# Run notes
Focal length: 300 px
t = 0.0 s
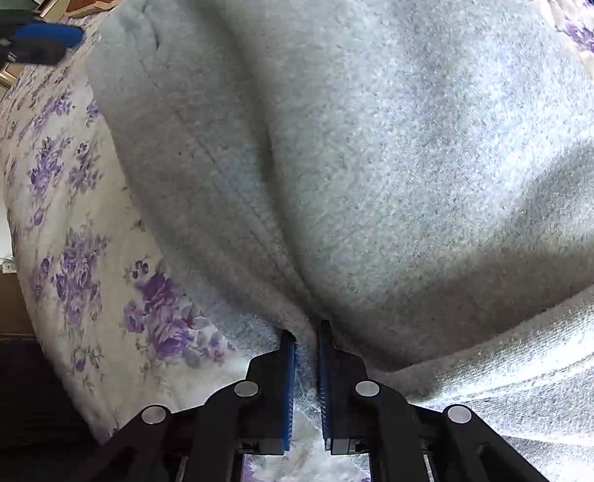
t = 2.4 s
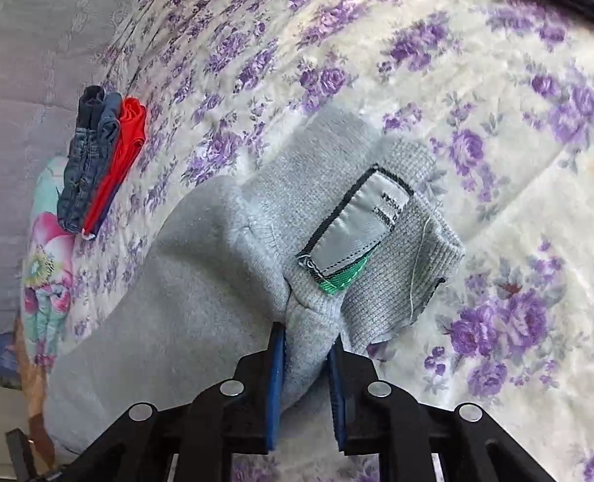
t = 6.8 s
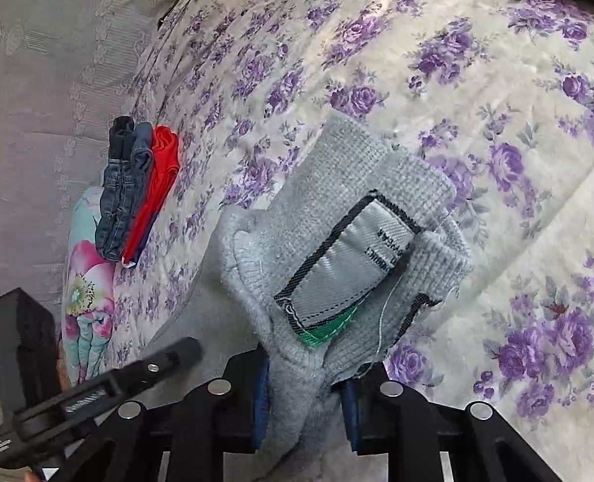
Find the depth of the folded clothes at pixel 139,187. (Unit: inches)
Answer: ~17.2 inches.
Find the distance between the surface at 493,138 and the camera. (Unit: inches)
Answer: ~4.4 inches.
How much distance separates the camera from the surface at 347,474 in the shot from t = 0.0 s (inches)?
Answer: ~3.8 inches.
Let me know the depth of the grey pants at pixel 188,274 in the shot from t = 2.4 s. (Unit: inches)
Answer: ~5.9 inches.
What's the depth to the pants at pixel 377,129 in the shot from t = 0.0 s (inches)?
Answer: ~4.3 inches.
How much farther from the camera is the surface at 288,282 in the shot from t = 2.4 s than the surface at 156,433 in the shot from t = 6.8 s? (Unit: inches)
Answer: 2.2 inches.
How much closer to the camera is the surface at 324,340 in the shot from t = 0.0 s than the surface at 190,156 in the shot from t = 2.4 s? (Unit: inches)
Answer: 6.8 inches.
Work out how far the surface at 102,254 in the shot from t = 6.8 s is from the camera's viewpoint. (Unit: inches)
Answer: ~18.2 inches.
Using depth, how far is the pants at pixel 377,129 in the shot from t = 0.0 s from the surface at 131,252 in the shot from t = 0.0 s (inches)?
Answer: ~5.5 inches.
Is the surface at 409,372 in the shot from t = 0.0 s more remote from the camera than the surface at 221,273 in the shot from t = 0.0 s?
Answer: No.
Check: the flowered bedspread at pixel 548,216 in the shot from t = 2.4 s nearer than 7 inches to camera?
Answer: Yes.
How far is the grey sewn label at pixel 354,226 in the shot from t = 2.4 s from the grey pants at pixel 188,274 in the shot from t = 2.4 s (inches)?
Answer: ~3.5 inches.
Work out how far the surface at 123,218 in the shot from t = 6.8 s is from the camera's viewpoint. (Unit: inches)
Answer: ~17.8 inches.
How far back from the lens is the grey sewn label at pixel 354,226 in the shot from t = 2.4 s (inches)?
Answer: ~4.4 inches.
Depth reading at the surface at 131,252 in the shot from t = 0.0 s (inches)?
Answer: ~5.9 inches.
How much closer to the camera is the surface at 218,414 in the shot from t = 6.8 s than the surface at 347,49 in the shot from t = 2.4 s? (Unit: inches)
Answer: 4.4 inches.
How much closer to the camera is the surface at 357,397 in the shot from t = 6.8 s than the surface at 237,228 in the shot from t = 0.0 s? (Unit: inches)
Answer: 1.9 inches.
